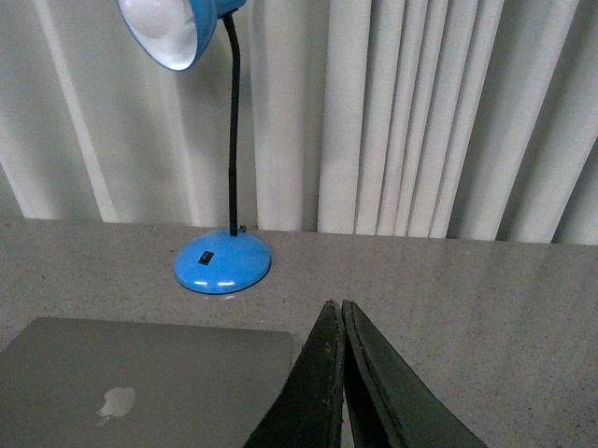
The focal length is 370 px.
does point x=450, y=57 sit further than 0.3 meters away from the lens yes
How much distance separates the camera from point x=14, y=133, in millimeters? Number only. 580
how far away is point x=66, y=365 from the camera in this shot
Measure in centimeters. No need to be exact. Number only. 39
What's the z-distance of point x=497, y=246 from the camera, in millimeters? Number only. 601
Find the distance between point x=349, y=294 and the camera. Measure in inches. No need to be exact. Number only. 20
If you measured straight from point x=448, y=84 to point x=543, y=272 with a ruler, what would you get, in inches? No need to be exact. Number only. 12
